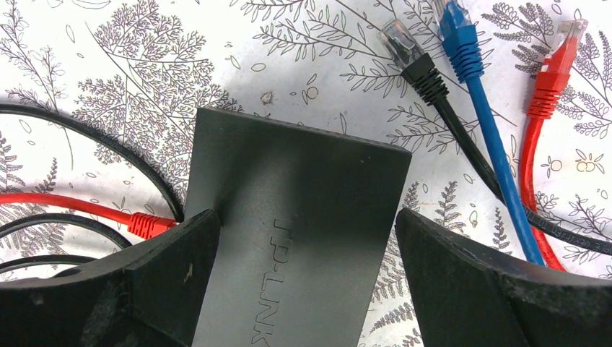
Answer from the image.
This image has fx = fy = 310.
Side to side, the width of the red plug at <553, 75> is about 1.2 centimetres.
